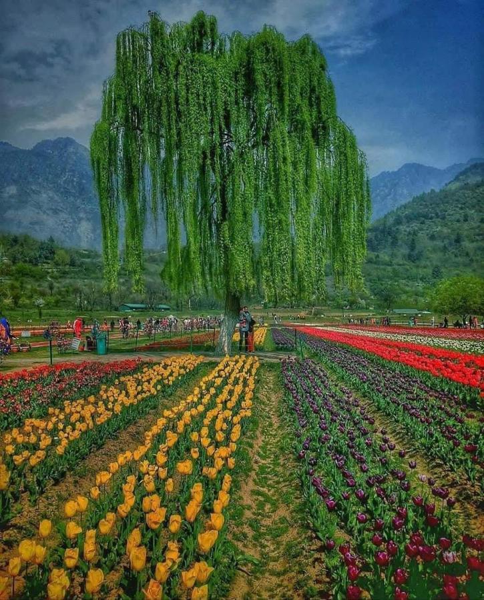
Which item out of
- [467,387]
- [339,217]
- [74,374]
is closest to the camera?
[467,387]

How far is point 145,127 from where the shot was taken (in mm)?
12391

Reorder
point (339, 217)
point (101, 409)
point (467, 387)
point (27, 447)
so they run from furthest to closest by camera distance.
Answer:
point (339, 217) > point (467, 387) > point (101, 409) > point (27, 447)

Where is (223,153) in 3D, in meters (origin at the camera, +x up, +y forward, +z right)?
(4.45, 12.88, -0.55)

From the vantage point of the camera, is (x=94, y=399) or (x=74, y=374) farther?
(x=74, y=374)

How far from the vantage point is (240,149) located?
1233 cm

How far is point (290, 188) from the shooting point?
12.2 meters

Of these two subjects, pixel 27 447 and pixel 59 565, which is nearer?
pixel 59 565

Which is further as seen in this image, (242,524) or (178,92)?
(178,92)

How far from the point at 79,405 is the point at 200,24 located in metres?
13.0

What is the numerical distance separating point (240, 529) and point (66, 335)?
93.8 ft

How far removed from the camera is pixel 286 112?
12.5 metres

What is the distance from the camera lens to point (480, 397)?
748 cm

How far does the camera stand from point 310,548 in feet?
12.0

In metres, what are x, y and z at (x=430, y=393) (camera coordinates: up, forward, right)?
(-1.83, 8.35, 3.69)

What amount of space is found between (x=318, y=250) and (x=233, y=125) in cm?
439

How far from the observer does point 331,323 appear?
58.9m

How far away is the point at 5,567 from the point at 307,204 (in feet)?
36.5

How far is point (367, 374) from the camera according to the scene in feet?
35.2

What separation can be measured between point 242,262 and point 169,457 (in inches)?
302

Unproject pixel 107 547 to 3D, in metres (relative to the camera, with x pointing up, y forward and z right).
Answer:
(-1.86, 3.20, -1.01)

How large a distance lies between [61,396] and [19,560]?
6.58 m

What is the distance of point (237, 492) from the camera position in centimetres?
475
